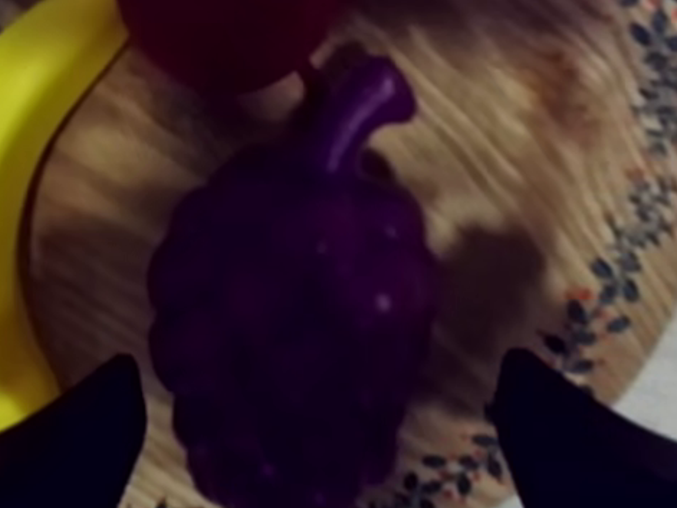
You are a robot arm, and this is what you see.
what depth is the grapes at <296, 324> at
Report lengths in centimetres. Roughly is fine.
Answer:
The camera is 10 centimetres from the grapes at <296, 324>.
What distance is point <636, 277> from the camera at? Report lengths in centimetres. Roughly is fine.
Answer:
Around 13 centimetres.
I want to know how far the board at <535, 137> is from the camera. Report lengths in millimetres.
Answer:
The camera is 122 millimetres from the board at <535, 137>.
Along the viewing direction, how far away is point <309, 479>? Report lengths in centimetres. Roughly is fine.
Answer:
It's roughly 11 centimetres from the lens.
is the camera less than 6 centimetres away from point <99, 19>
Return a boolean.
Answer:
false
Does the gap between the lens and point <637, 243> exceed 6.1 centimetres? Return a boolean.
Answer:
true
